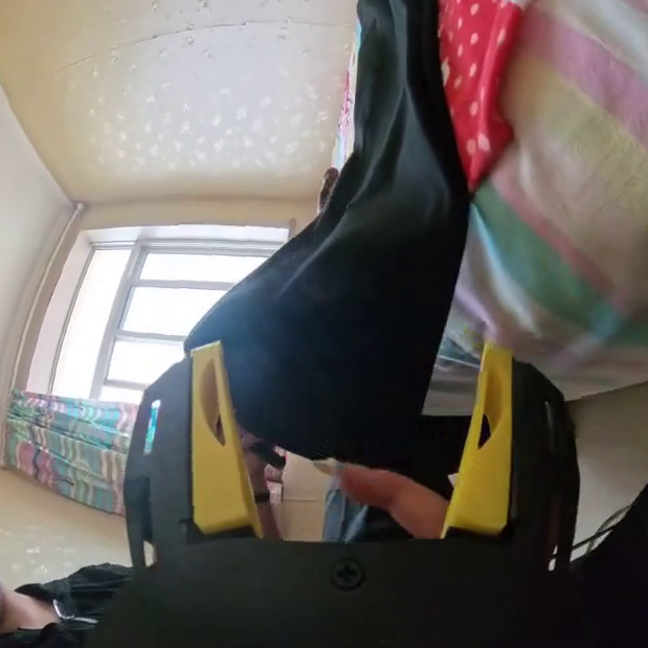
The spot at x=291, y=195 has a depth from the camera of 2156 mm.
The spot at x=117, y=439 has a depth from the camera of 1395 mm.
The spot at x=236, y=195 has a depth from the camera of 2178 mm.
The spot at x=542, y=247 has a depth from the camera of 71 mm.
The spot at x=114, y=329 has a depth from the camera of 1967 mm.
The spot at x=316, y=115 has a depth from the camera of 1492 mm.
